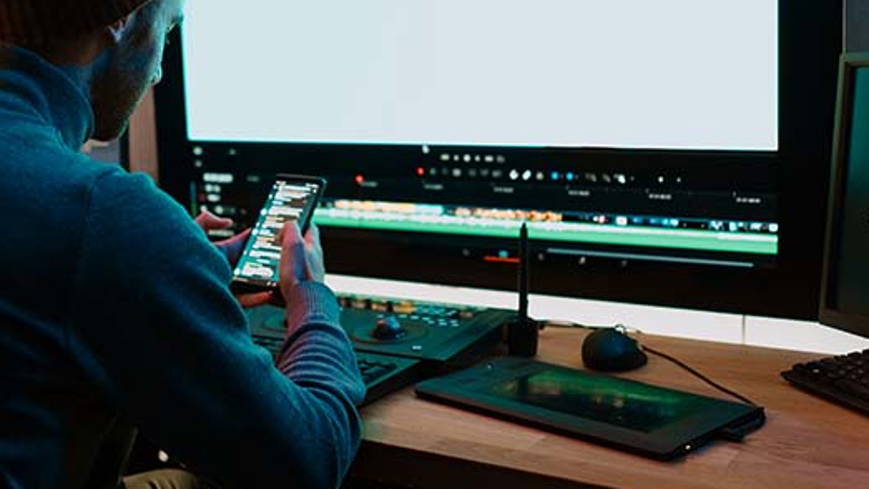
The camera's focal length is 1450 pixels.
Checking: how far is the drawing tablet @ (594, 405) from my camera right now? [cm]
140 centimeters, roughly.

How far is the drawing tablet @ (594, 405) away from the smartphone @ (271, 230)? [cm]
44 centimeters or so.

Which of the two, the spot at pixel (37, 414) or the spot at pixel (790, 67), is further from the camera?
The spot at pixel (790, 67) sits farther back.

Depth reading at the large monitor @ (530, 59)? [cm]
That's 171 centimeters.

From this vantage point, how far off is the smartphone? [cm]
Looks like 164 centimeters.

